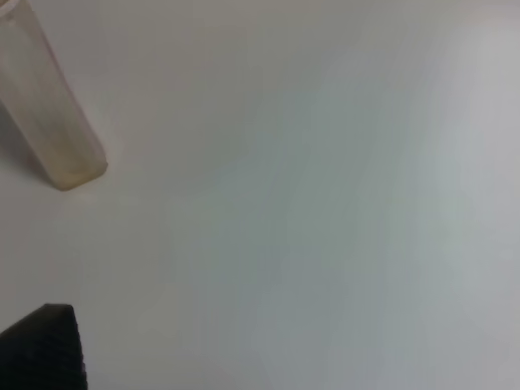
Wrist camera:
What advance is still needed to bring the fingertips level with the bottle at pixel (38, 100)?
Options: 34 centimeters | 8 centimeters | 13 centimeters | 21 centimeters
34 centimeters
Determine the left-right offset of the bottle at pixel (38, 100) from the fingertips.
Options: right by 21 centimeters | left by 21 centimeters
left by 21 centimeters
